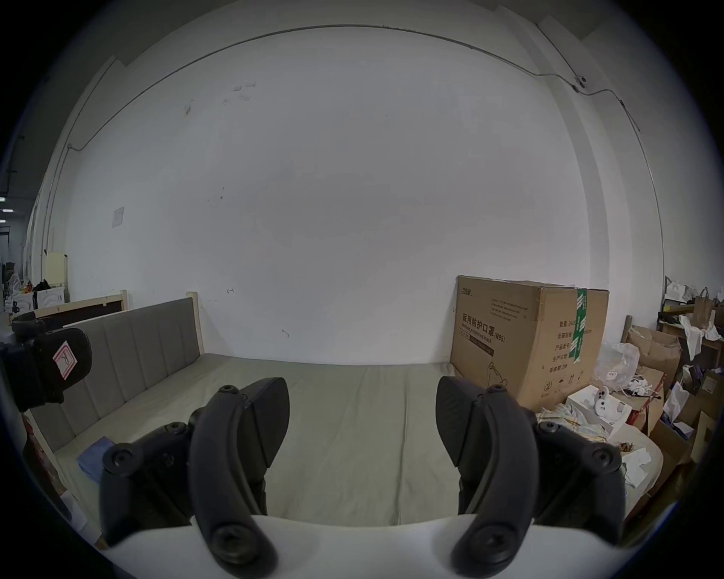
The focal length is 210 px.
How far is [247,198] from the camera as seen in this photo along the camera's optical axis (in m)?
1.009

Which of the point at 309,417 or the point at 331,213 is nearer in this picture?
the point at 309,417

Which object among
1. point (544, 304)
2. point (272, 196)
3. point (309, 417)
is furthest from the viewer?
point (272, 196)

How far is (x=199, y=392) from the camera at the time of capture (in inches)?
26.27

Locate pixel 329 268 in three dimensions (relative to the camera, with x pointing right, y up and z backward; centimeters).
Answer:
(-16.4, 10.8, -107.0)

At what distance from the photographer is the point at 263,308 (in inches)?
42.32

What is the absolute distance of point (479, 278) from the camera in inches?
34.61

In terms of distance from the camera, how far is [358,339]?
1.109 m

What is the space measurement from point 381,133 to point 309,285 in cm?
94.3

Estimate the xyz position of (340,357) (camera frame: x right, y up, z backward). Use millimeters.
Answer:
(-117, -365, -1114)

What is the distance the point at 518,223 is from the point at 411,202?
71.9 cm

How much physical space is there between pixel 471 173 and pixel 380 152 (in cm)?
54.9

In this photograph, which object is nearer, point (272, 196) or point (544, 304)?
point (544, 304)

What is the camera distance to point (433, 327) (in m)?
1.121

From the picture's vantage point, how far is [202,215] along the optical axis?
39.44 inches

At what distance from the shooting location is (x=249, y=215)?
1021mm

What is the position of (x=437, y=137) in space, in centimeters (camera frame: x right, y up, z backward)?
(44.3, 89.6, -100.5)

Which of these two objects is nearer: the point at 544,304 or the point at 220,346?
the point at 544,304

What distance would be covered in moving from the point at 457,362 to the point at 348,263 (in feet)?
2.573

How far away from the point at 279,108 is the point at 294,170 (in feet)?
1.689

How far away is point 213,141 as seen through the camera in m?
0.948

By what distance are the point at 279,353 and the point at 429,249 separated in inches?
38.98

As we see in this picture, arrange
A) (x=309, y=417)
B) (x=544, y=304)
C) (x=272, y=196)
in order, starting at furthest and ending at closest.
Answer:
(x=272, y=196), (x=309, y=417), (x=544, y=304)
